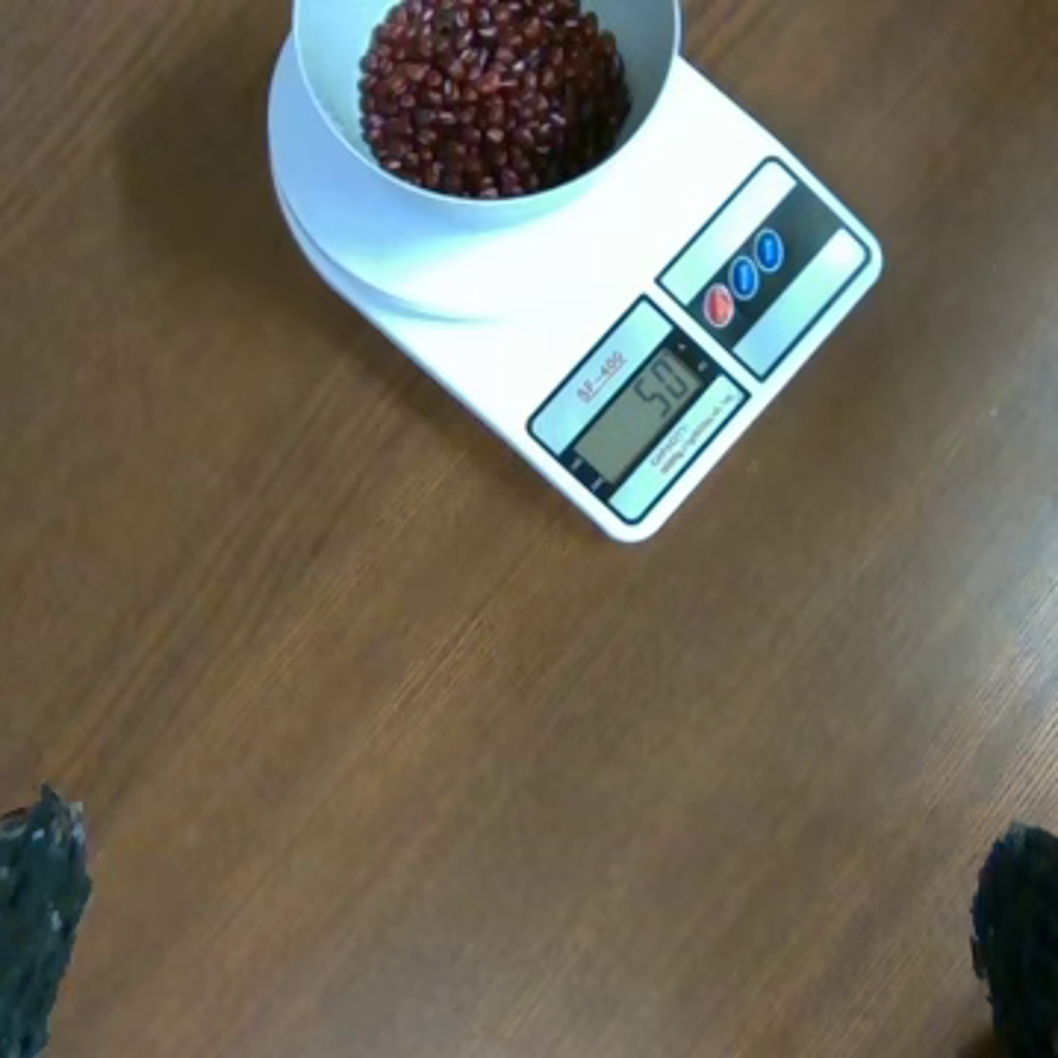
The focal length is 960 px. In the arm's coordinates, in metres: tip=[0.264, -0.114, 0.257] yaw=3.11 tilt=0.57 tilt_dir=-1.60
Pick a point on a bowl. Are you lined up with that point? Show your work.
Bowl: pixel (646, 42)
Going straight down, the gripper lands at: (544, 701)
Error right in the picture ≈ 0.033 m
Error up in the picture ≈ 0.220 m
Picture right, in the arm's axes = (cos(yaw), sin(yaw)) = (cos(3.11), sin(3.11)) = (-1.000, 0.032)
Picture up, in the arm's axes = (-sin(yaw), cos(yaw)) = (-0.032, -1.000)
Move = error right · picture right + error up · picture up = 0.033 · (-1.000, 0.032) + 0.220 · (-0.032, -1.000) = (-0.040, -0.219) m
New position = tip + move = (0.264, -0.114) + (-0.040, -0.219) = (0.224, -0.333) m
Length of the move = √((-0.040)² + (-0.219)²) = 0.223 m
Lined up (within 0.02 m)? 0.223 ≥ 0.02, so no
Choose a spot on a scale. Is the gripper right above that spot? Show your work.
Scale: pixel (614, 322)
Going straight down, the gripper lands at: (544, 701)
Error right in the picture ≈ 0.026 m
Error up in the picture ≈ 0.140 m
Picture right, in the arm's axes = (cos(yaw), sin(yaw)) = (cos(3.11), sin(3.11)) = (-1.000, 0.032)
Picture up, in the arm's axes = (-sin(yaw), cos(yaw)) = (-0.032, -1.000)
Move = error right · picture right + error up · picture up = 0.026 · (-1.000, 0.032) + 0.140 · (-0.032, -1.000) = (-0.030, -0.139) m
New position = tip + move = (0.264, -0.114) + (-0.030, -0.139) = (0.234, -0.253) m
Length of the move = √((-0.030)² + (-0.139)²) = 0.142 m
Lined up (within 0.02 m)? 0.142 ≥ 0.02, so no
